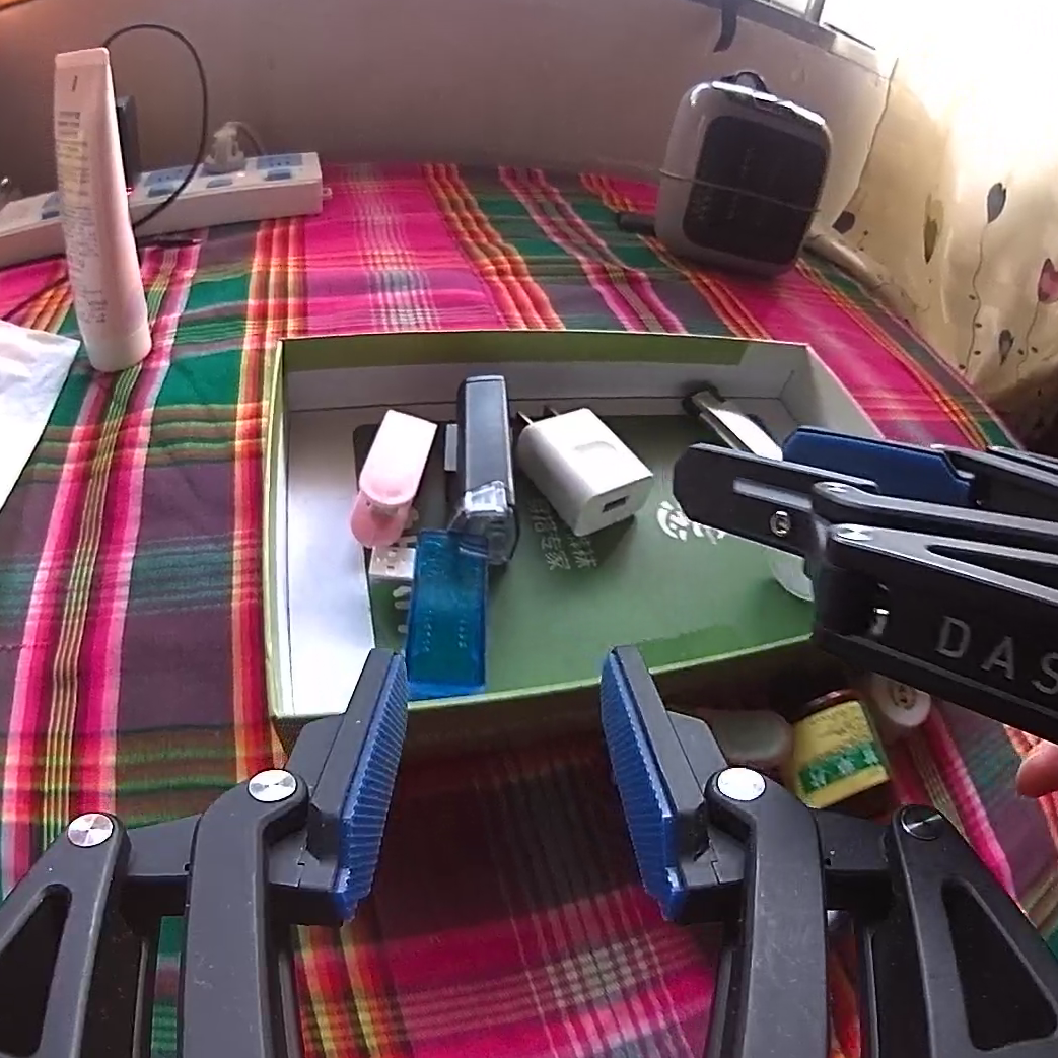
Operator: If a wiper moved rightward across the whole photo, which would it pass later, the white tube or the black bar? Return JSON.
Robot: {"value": "the black bar"}
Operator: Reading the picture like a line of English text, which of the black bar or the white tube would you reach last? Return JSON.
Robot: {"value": "the black bar"}
